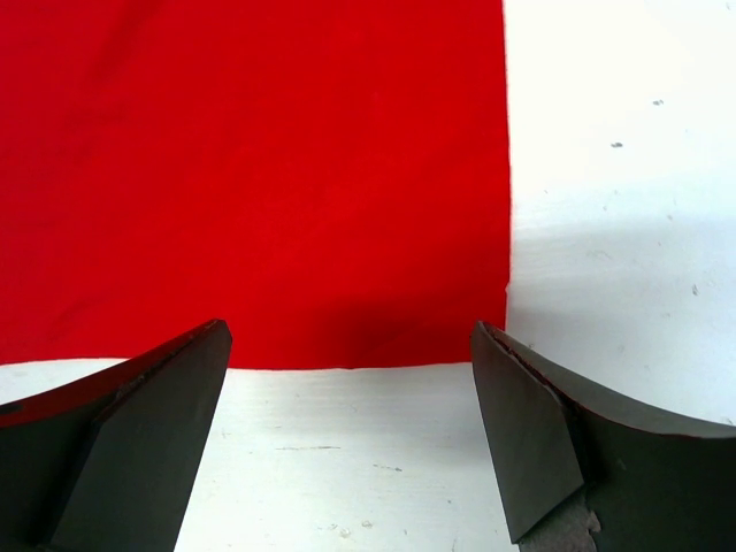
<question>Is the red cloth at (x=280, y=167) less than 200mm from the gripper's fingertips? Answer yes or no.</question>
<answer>yes</answer>
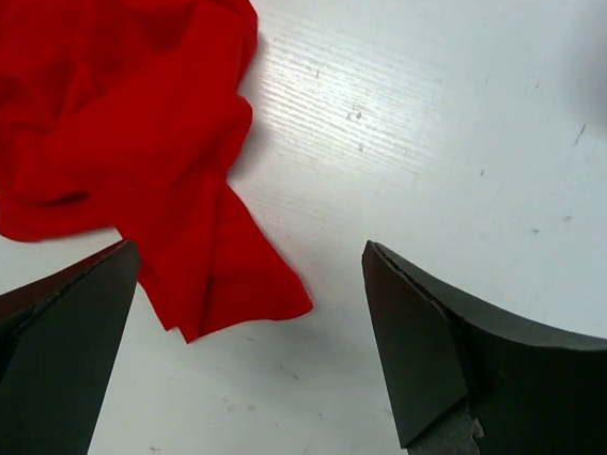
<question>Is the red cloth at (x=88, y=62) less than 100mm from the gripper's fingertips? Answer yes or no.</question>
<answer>no</answer>
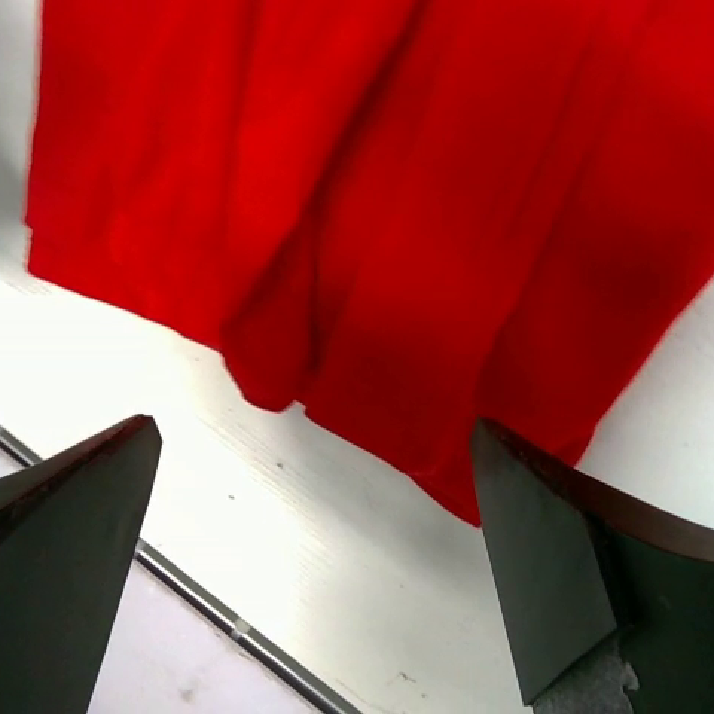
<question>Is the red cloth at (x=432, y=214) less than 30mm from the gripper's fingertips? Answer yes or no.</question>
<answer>no</answer>
